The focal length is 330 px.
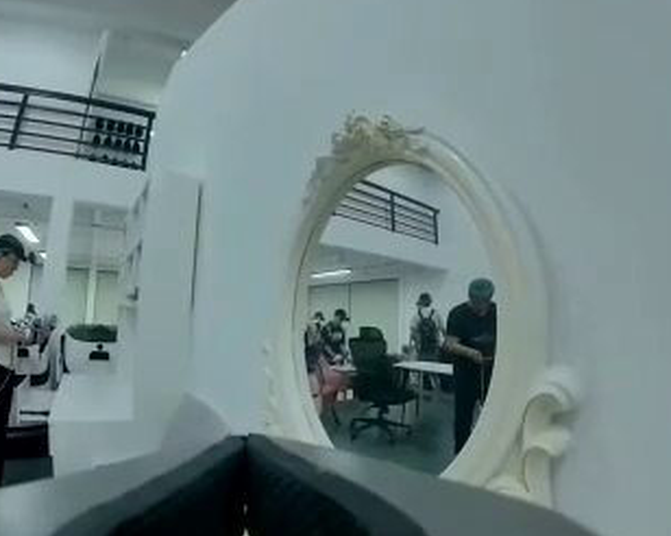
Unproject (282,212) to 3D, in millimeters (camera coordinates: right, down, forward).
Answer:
(-138, -149, 861)

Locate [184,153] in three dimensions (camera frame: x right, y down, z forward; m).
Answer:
(-0.922, -0.739, 1.854)

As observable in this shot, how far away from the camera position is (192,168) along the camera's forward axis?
5.373ft

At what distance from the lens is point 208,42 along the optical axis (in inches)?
71.95

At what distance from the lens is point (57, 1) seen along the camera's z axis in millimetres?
2479

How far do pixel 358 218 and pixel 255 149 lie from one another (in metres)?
0.566

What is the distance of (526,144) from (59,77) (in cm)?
465.0

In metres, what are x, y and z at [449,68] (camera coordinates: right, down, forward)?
(0.203, -0.327, 0.514)

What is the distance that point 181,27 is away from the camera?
3628 millimetres

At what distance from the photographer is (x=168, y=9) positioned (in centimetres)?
342.1

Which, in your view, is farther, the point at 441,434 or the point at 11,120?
the point at 11,120

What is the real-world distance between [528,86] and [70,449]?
1.737m

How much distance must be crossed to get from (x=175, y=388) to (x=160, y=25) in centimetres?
471.2

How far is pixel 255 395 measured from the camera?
0.850m

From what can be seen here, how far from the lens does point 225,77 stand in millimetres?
1402

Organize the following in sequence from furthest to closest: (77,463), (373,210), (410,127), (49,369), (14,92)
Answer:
(14,92), (49,369), (77,463), (373,210), (410,127)

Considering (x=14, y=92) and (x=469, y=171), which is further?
(x=14, y=92)

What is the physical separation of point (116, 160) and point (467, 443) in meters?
4.129

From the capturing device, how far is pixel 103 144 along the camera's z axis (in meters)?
3.008

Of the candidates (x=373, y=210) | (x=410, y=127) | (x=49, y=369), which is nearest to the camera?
(x=410, y=127)

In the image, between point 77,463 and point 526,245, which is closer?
point 526,245

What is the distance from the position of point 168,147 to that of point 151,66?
2917mm

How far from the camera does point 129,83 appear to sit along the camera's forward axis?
146.82 inches
